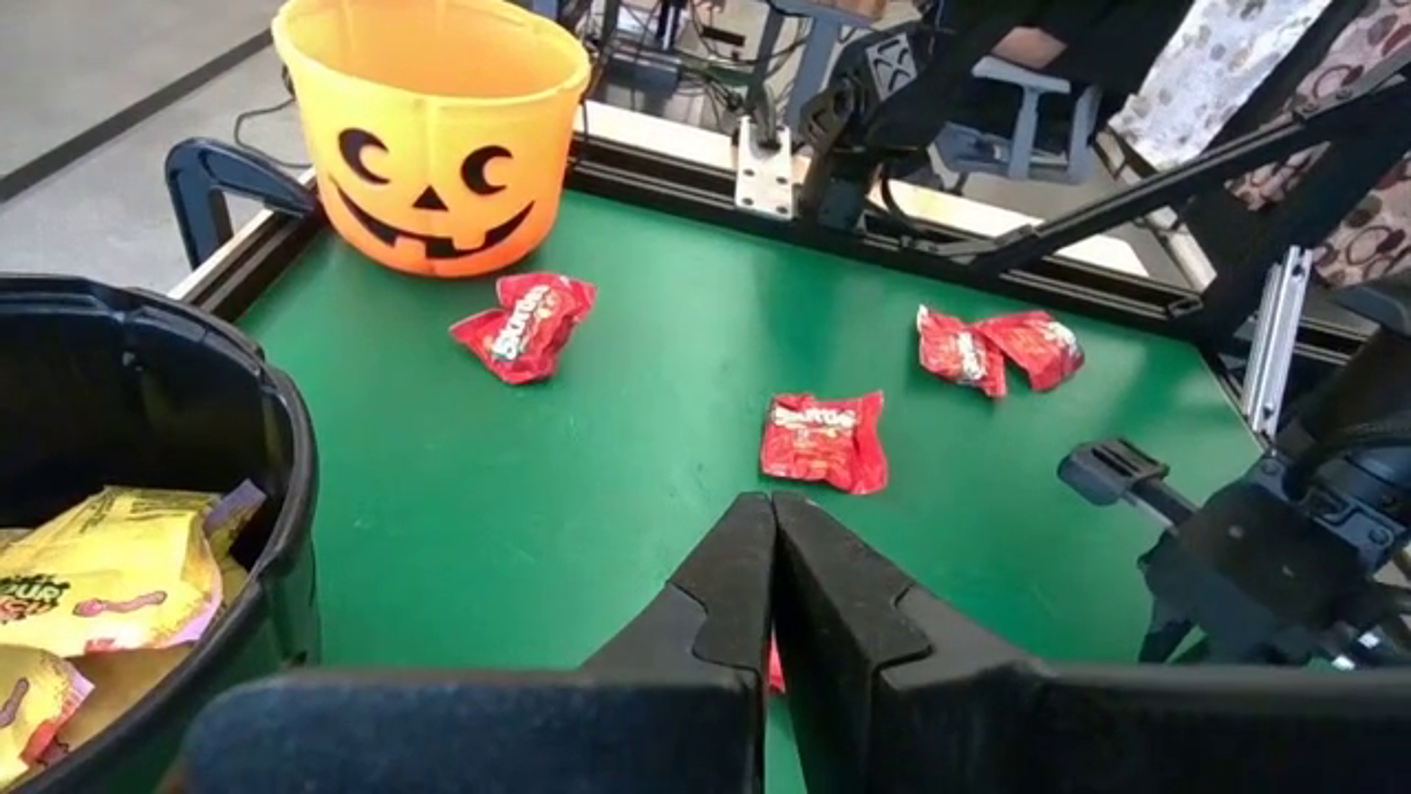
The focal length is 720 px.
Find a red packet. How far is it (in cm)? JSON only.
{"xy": [821, 431], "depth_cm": 43.4}
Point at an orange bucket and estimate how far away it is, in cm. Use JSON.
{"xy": [384, 62], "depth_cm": 47.6}
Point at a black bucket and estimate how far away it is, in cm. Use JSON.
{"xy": [148, 404], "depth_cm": 25.2}
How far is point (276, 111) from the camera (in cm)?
224.8
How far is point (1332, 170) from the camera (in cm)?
53.0
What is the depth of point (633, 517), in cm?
37.5
